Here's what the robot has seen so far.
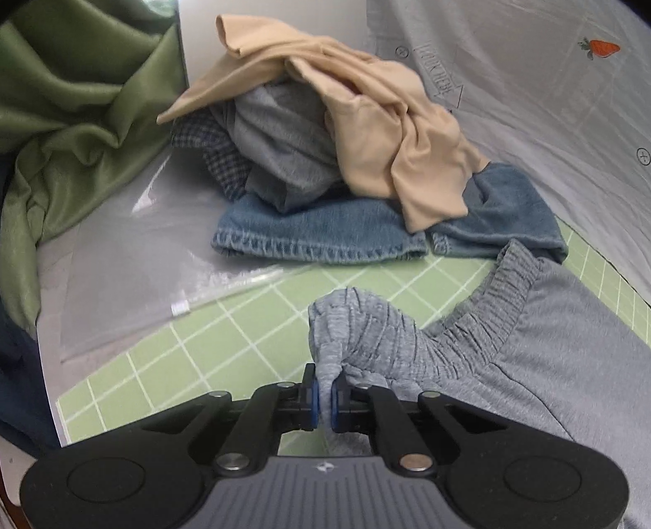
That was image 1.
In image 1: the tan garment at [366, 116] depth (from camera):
26.6 centimetres.
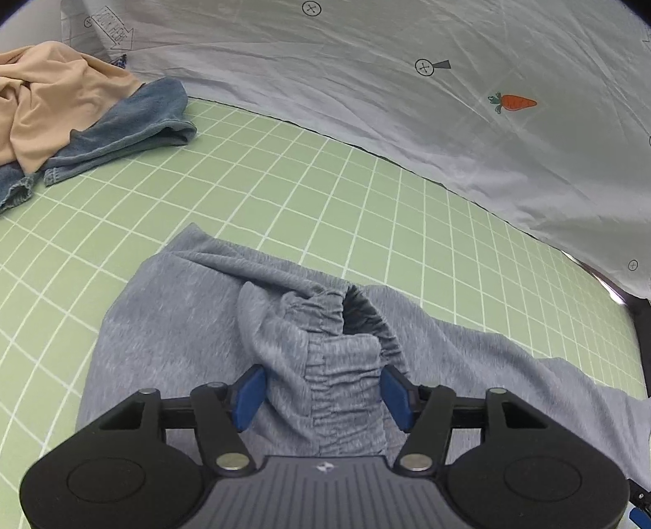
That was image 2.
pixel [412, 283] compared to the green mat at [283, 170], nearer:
Pixel [412, 283].
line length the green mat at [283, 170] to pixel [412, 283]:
19.4 centimetres.
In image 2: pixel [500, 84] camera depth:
34.3 centimetres.
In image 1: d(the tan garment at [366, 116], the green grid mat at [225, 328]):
22.7 centimetres.
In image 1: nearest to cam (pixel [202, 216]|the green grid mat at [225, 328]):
The green grid mat at [225, 328].
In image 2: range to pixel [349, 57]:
39.9 centimetres.
